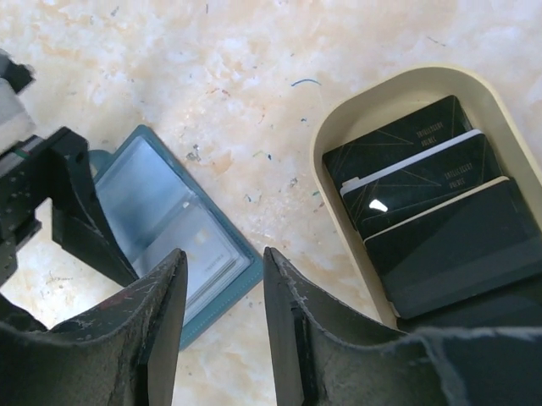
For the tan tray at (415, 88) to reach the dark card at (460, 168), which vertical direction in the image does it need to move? Down.
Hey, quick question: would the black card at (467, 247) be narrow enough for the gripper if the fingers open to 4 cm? No.
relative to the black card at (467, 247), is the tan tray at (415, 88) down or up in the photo Up.
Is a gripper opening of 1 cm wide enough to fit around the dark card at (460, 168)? No.
